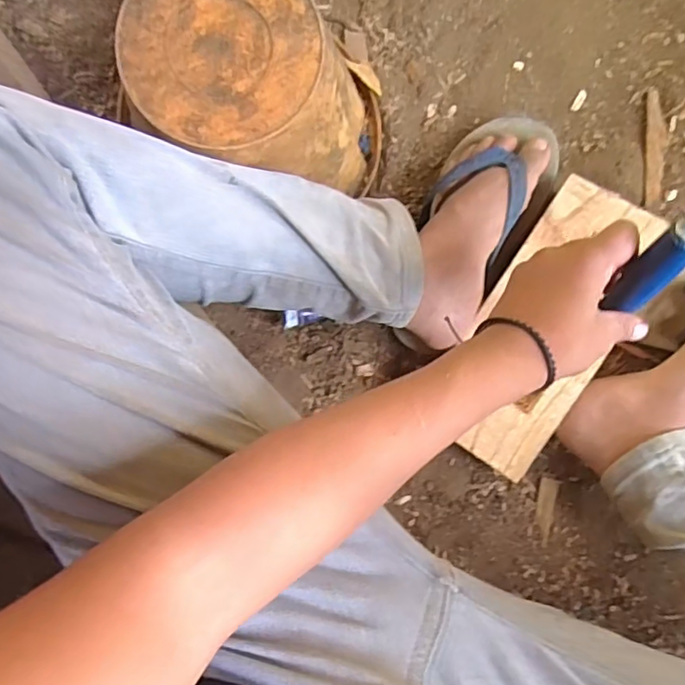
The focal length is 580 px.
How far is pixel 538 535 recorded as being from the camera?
1.813 ft

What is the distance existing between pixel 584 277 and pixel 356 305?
0.192 meters

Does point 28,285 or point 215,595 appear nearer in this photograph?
point 215,595

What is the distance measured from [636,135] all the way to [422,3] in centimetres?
25.6

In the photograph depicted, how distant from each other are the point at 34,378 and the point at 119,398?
0.044 meters

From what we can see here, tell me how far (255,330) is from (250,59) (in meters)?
0.258

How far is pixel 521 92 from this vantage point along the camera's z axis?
0.591m

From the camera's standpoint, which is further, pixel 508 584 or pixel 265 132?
pixel 508 584

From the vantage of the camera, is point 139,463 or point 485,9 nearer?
point 139,463

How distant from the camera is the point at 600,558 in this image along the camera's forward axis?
0.549m

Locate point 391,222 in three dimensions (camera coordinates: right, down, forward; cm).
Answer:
(4.2, -10.2, 49.2)

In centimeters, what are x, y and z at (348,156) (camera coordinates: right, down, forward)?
(0.6, -18.2, 57.0)

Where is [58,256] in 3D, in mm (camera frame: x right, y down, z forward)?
(-156, -47, 325)

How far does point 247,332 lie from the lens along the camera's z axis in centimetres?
60.8

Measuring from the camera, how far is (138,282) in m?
0.349

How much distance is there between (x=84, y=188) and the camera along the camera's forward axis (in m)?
0.354

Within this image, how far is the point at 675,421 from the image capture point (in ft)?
1.577

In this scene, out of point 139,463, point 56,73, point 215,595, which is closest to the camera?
point 215,595

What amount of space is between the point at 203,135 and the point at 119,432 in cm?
25.3

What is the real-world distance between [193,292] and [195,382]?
0.381 ft

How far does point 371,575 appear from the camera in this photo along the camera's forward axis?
1.083 ft

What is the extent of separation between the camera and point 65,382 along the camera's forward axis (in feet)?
1.039

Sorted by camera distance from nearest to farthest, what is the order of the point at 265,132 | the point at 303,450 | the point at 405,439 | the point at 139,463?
the point at 303,450 < the point at 405,439 < the point at 139,463 < the point at 265,132
